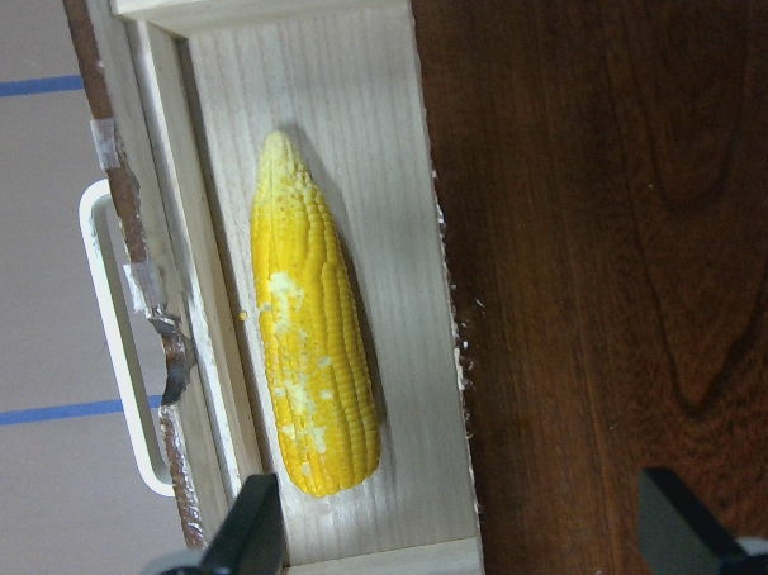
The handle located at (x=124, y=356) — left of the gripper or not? Yes
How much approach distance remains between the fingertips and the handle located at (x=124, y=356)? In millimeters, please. Roughly 138 mm
